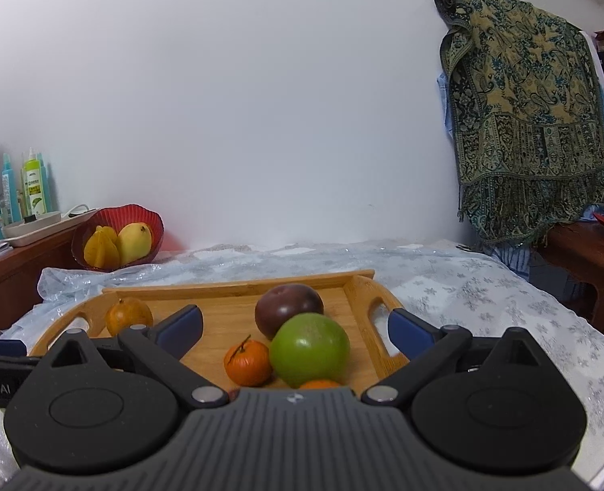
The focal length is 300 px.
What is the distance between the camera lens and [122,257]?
50.5 centimetres

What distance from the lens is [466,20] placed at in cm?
47.2

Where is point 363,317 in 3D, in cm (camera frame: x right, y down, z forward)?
(6.2, 7.2, 29.3)

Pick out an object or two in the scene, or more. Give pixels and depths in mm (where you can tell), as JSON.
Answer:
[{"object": "glittery sheet", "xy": [481, 293], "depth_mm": 343}, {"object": "green apple", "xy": [309, 348], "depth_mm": 192}, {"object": "wooden table", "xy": [581, 257]}]

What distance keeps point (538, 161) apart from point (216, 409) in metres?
0.78

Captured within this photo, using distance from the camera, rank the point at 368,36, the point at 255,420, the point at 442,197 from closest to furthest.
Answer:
the point at 255,420 → the point at 368,36 → the point at 442,197

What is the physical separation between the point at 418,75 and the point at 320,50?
0.24 meters

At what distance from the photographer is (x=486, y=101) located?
1.705 ft

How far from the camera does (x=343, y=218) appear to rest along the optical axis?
697 mm

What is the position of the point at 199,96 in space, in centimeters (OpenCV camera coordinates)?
(-23.9, -34.9, 61.3)

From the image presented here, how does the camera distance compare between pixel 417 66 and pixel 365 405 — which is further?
pixel 417 66

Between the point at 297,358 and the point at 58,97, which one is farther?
the point at 58,97

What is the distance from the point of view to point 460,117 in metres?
0.58

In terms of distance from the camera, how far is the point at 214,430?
46mm

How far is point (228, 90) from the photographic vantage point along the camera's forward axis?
61.1 cm

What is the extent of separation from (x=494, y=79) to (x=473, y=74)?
0.231 feet

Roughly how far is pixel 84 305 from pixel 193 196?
434mm

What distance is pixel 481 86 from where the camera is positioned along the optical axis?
0.54 m
